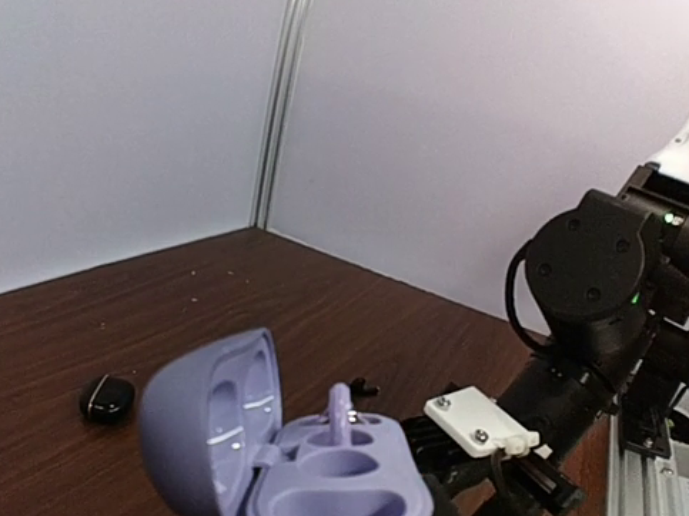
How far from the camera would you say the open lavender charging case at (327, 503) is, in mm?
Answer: 64 mm
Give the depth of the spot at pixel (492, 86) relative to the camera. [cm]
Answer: 75.2 cm
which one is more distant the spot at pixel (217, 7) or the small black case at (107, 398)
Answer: The spot at pixel (217, 7)
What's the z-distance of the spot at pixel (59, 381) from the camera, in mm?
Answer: 394 mm
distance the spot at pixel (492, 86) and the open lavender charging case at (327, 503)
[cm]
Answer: 80.3 cm
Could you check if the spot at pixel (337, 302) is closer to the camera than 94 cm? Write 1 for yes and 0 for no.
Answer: 1
